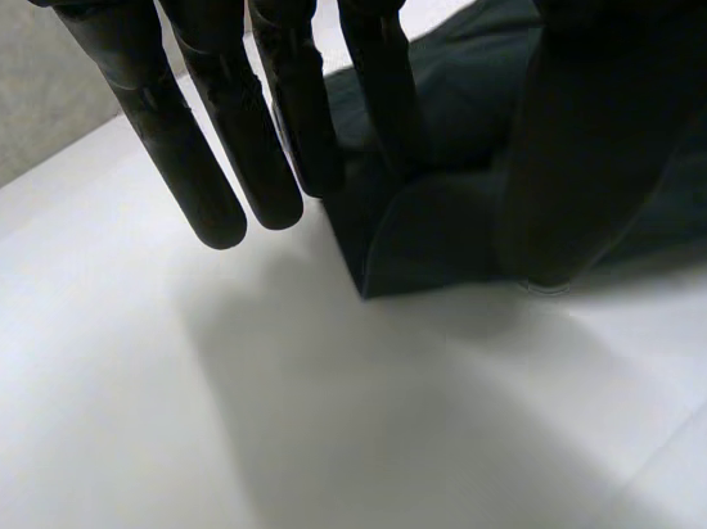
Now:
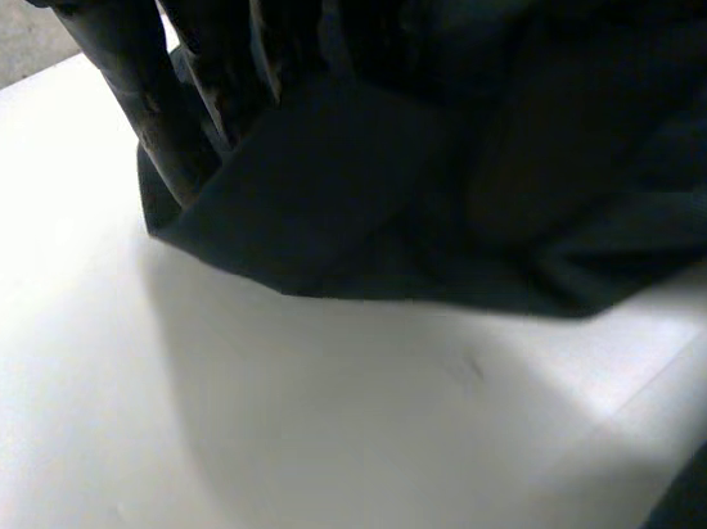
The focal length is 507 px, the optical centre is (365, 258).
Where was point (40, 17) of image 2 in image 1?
hidden
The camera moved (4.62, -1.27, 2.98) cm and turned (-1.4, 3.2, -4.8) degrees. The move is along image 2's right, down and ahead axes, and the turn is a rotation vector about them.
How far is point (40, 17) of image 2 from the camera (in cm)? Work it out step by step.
In image 1: hidden, so can't triangulate
Depth ≈ 44.7 cm
